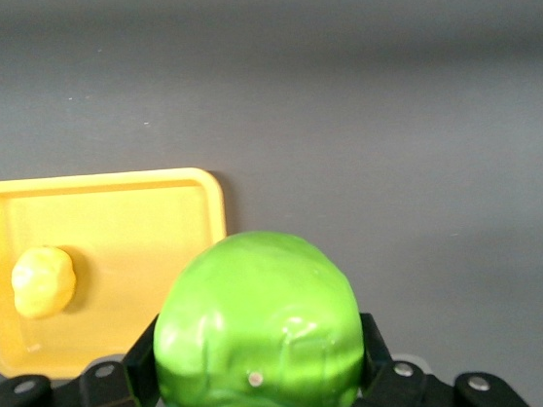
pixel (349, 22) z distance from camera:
441 mm
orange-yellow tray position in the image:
(114, 209)
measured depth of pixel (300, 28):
447 mm
